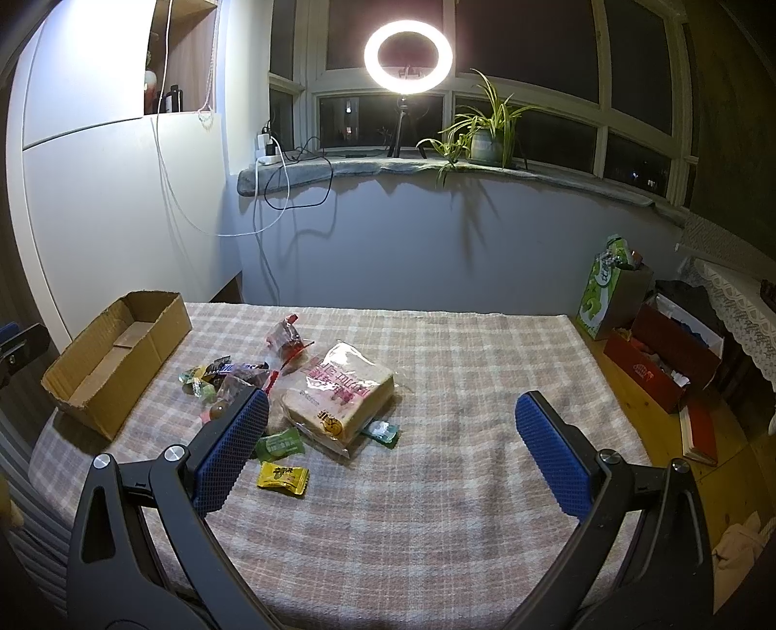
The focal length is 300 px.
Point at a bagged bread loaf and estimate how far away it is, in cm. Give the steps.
Pixel: (338, 390)
Endpoints: (300, 369), (372, 418)
Size in the image = sqrt((372 - 300)^2 + (418 - 369)^2) = 87 px
Actual size ≈ 8.8 cm
Distance from the camera = focal length * actual size / size in the image = 300 * 8.8 / 87 = 30.3 cm
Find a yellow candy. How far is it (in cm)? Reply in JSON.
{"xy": [289, 478], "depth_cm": 21.6}
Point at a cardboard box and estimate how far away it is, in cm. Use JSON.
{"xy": [612, 298], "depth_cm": 68.6}
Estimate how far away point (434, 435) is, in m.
0.27
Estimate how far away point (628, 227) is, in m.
0.69
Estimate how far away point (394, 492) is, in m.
0.22
